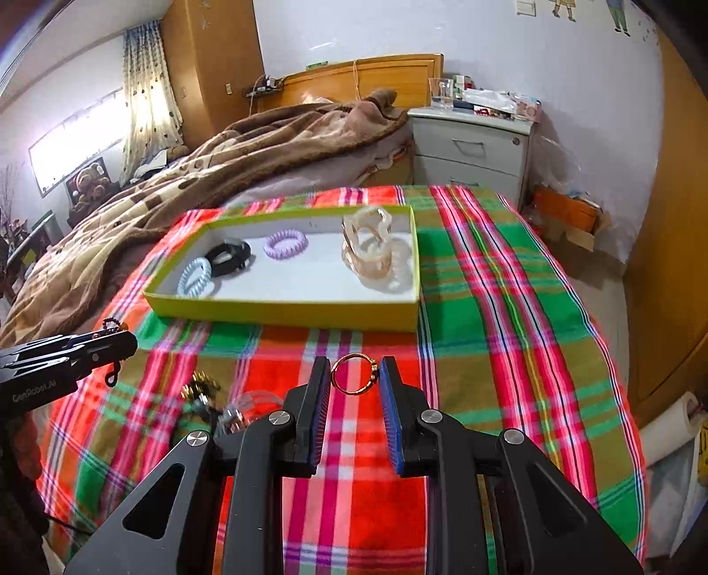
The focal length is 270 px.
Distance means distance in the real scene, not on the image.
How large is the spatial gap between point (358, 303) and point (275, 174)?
0.53 meters

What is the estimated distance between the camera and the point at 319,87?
1264mm

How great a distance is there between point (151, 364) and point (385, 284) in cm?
23.4

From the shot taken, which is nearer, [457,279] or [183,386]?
[183,386]

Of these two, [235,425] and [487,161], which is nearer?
[235,425]

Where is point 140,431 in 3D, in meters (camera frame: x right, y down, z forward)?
(-0.174, 0.111, 0.152)

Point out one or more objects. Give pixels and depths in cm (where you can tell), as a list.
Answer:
- yellow-green tray [283, 310]: 20.2 cm
- gold ring [354, 374]

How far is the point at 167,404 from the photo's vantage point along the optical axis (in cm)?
17.3

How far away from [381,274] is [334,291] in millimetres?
44

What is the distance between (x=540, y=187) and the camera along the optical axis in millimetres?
792

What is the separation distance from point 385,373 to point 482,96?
3.488ft

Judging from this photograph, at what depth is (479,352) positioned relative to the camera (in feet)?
0.59

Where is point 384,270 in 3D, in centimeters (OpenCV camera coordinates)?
(2.8, -2.3, 23.5)

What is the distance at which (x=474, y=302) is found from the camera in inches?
8.39

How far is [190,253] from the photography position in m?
0.31

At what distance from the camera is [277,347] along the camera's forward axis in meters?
0.21

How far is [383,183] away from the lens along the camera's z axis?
83.1 centimetres

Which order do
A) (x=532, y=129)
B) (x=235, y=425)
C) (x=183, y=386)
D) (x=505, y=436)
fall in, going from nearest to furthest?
1. (x=505, y=436)
2. (x=235, y=425)
3. (x=183, y=386)
4. (x=532, y=129)
